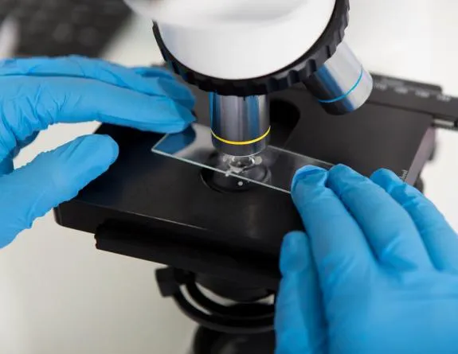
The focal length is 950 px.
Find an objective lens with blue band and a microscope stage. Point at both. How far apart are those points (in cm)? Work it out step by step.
Objective lens with blue band: at (341, 83), depth ~ 36.1 cm
Microscope stage: at (249, 216), depth ~ 37.0 cm
Gap across the image ~ 6.2 cm
Depth gap = 37.0 - 36.1 = 0.9 cm
Straight-line distance = sqrt(gap across the image**2 + depth gap**2) = sqrt(6.2**2 + 0.9**2) = 6.3 cm
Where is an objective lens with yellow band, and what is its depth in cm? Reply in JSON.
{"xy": [240, 124], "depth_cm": 36.0}
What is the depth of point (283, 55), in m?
0.32
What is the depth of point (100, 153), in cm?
38.6
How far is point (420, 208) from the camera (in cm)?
35.5
